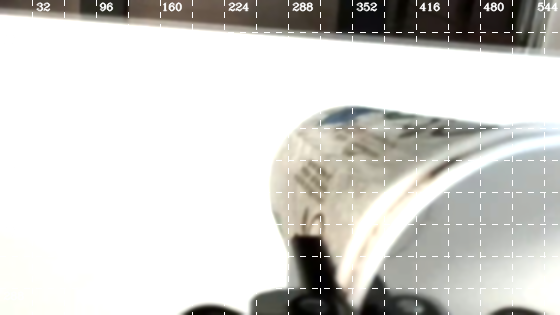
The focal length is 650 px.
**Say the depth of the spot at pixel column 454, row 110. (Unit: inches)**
15.0

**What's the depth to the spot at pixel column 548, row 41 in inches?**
19.2

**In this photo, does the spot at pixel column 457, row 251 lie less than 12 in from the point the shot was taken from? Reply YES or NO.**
YES

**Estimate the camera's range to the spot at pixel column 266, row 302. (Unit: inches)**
5.5

